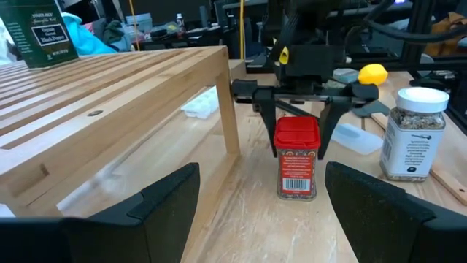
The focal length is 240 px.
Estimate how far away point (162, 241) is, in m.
0.069
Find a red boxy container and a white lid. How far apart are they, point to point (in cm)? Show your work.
Red boxy container: at (297, 141), depth ≈ 25.1 cm
White lid: at (419, 99), depth ≈ 24.0 cm
Gap across the image ≈ 13.1 cm
Depth gap = 25.1 − 24.0 = 1.1 cm
Distance = √(gap across the image² + depth gap²) = √(13.1² + 1.1²) = 13.1 cm
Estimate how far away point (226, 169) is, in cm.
35.2
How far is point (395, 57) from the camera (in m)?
0.655
